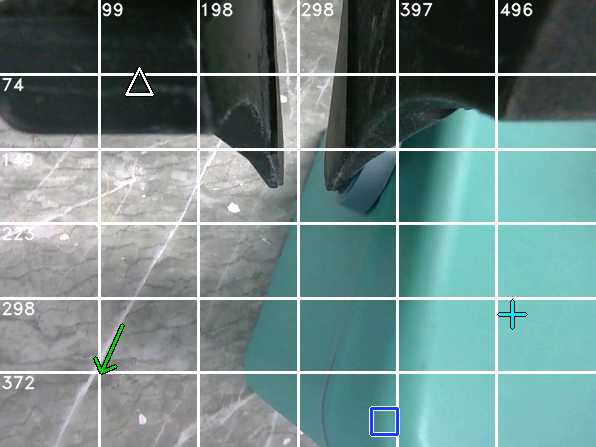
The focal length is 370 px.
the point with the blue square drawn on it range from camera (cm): 8.5
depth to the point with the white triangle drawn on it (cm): 3.1
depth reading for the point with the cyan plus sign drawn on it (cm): 9.8
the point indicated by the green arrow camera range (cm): 19.3
